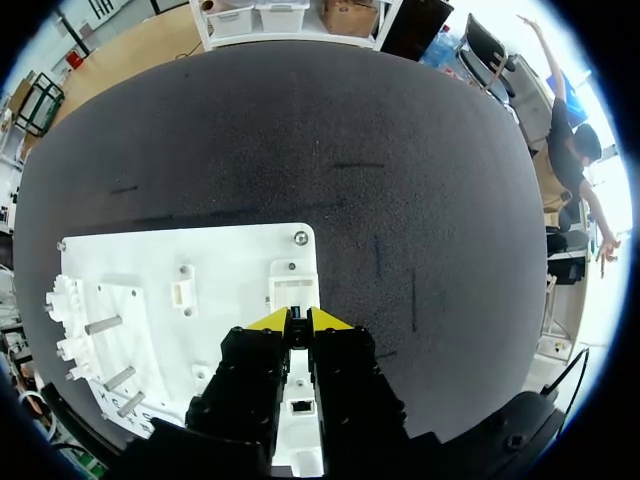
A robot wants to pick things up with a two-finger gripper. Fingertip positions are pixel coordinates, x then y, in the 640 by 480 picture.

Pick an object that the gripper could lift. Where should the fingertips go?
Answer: [[166, 291], [203, 294]]

